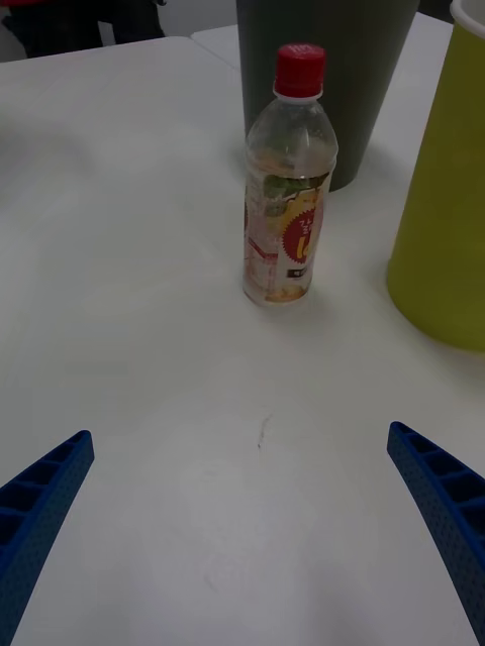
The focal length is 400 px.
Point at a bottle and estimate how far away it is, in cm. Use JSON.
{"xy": [288, 182], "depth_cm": 28.1}
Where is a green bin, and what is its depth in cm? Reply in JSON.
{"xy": [444, 202], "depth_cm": 29.2}
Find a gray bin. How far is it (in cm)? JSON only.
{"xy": [354, 86], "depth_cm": 40.5}
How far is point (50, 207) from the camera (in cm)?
47.4
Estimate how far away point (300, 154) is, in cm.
27.1
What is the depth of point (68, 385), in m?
0.32
